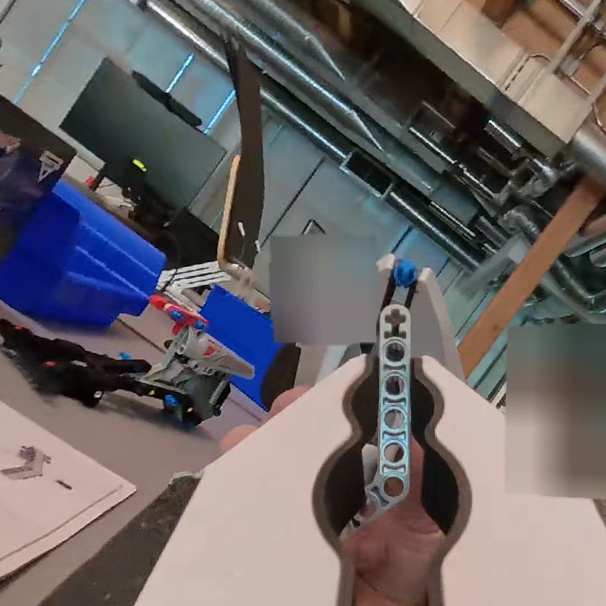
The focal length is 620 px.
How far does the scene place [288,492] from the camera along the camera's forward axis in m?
0.091

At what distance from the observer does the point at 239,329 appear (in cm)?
91.4

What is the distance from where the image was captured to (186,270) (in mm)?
1422

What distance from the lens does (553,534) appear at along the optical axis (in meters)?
0.077

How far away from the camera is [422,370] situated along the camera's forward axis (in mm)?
124
